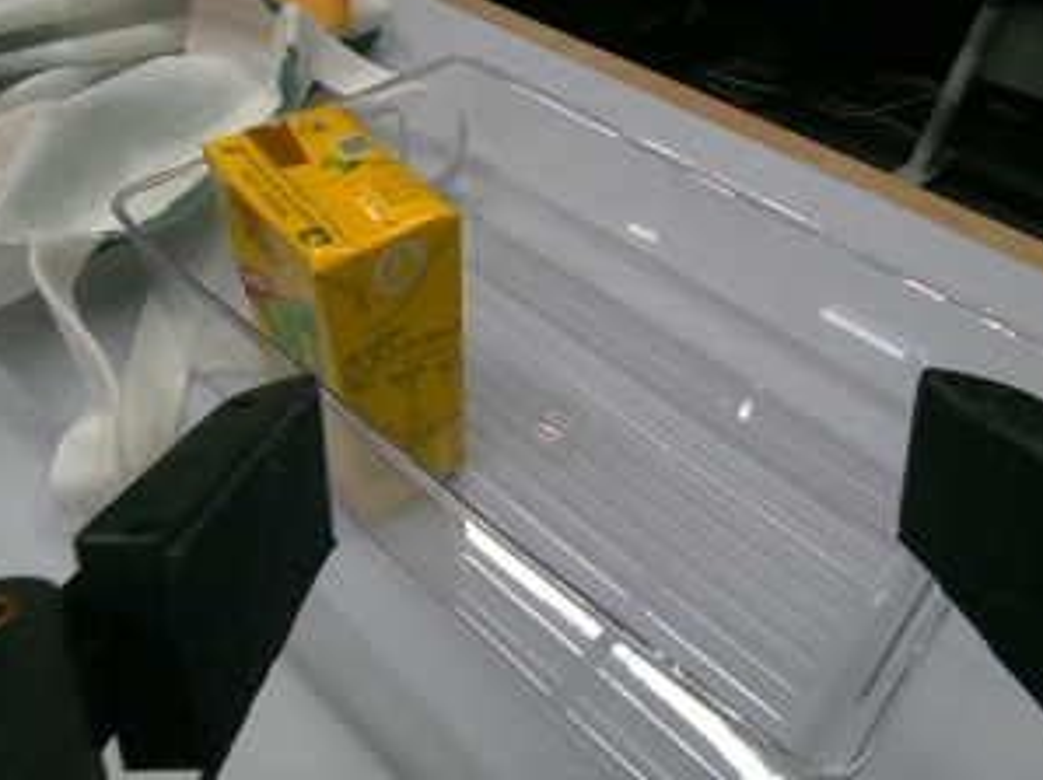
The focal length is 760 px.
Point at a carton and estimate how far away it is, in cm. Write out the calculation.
Position in the image: (355, 309)
Opposite edges: (215, 141), (460, 361)
Apparent size = √((460 - 215)² + (361 - 141)²) = 329 px
Real size ≈ 8.7 cm
Depth = focal length × real size / apparent size = 760 × 8.7 / 329 = 20.1 cm
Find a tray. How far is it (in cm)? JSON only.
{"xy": [936, 313], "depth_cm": 25.7}
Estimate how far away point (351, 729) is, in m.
0.210
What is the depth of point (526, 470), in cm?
27.3
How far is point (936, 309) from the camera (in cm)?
25.7
